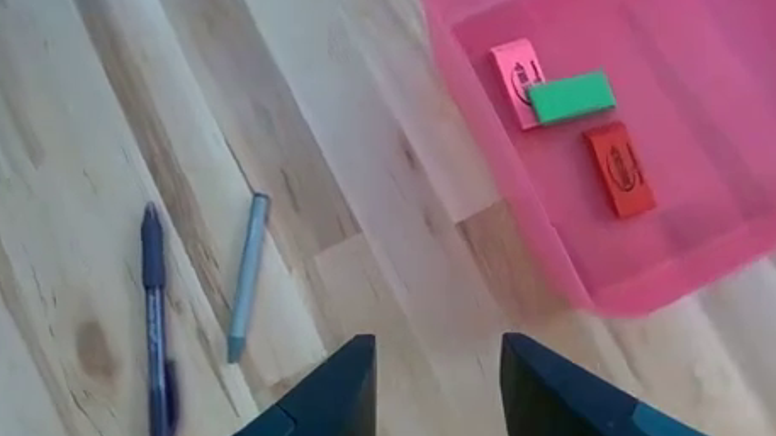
Sorting the image centre and the red eraser at (x=625, y=182) by x ascending, which comes first, the centre or the object?
[a] the centre
[b] the object

a

A scanner reads this picture one horizontal line at a time, beginning with the top line. Which of the red eraser at (x=625, y=182) or the green eraser at (x=576, y=97) does it reach first?
[a] the red eraser
[b] the green eraser

b

